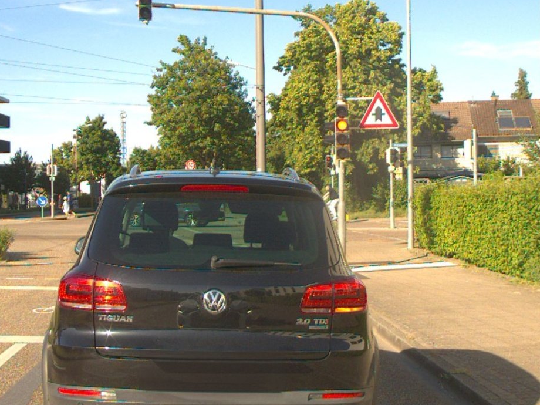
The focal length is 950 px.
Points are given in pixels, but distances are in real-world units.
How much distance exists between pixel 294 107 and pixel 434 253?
90.8 ft

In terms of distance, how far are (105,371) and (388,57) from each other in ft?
164

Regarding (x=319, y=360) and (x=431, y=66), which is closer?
(x=319, y=360)

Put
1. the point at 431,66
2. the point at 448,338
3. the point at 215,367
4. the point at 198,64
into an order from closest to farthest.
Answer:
the point at 215,367
the point at 448,338
the point at 431,66
the point at 198,64

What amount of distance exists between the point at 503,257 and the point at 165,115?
5355 centimetres

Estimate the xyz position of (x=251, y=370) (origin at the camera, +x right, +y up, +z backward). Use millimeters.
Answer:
(-94, -800, -4762)

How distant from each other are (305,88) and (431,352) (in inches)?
1589

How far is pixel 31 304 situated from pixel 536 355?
7.29 metres

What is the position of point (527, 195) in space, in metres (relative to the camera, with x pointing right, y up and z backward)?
(4.11, 0.10, -15.34)

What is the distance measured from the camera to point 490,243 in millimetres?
17483

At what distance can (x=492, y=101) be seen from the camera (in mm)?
77456

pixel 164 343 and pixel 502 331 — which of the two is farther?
pixel 502 331

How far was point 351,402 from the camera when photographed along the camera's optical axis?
15.6 ft

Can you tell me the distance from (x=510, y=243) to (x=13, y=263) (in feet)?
35.7

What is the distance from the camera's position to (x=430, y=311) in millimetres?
12018

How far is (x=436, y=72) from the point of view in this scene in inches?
2037

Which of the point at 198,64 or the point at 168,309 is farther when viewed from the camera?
the point at 198,64

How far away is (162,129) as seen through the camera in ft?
222

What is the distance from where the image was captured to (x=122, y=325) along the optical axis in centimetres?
468

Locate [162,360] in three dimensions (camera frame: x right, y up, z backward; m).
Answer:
(-0.51, -0.71, -4.48)

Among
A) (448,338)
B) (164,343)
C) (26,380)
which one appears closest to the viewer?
(164,343)

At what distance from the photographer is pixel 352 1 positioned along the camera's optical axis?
5207cm

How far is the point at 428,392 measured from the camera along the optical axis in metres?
7.75
